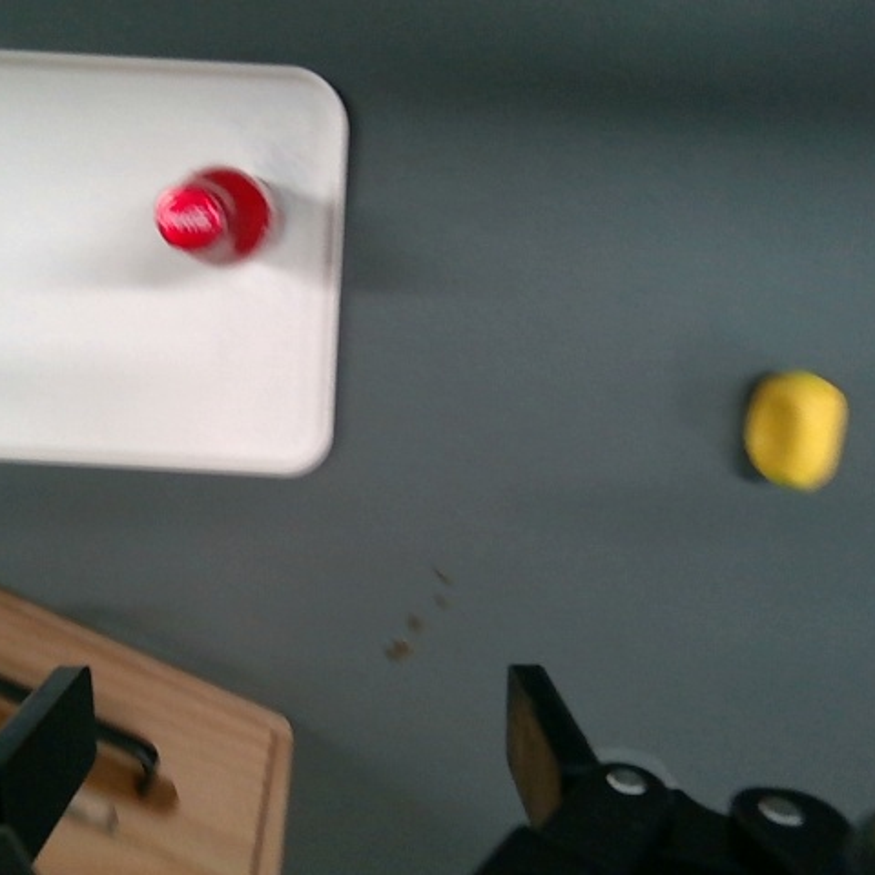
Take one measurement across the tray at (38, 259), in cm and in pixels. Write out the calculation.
True size ≈ 27.6 cm
Edge pixels: (27, 462), (50, 53)
Apparent size = sqrt((50 - 27)^2 + (462 - 53)^2) = 410 px
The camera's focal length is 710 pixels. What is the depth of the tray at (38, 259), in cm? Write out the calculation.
Depth = focal length * true size / apparent size = 710 * 27.6 / 410 = 47.8 cm
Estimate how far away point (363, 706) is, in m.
0.584
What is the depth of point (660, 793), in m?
0.093
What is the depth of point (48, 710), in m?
0.122
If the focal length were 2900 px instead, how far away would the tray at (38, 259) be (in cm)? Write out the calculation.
Depth = focal length * true size / apparent size = 2900 * 27.6 / 410 = 195.2 cm
